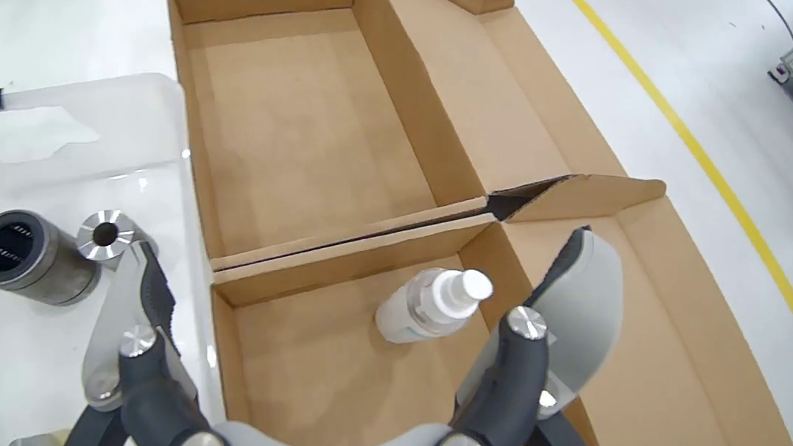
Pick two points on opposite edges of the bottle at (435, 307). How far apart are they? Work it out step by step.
Real size ≈ 3.9 cm
Opposite edges: (412, 278), (455, 332)
Apparent size = √((455 - 412)² + (332 - 278)²) = 69 px
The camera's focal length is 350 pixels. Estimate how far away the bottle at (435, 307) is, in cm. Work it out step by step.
Distance = focal length · real size / apparent size = 350 · 3.9 / 69 = 19.8 cm
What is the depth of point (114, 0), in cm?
40.1
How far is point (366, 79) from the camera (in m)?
0.393
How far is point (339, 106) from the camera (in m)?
0.373
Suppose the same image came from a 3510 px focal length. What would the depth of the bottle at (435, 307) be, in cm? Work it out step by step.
Distance = focal length · real size / apparent size = 3510 · 3.9 / 69 = 198.4 cm
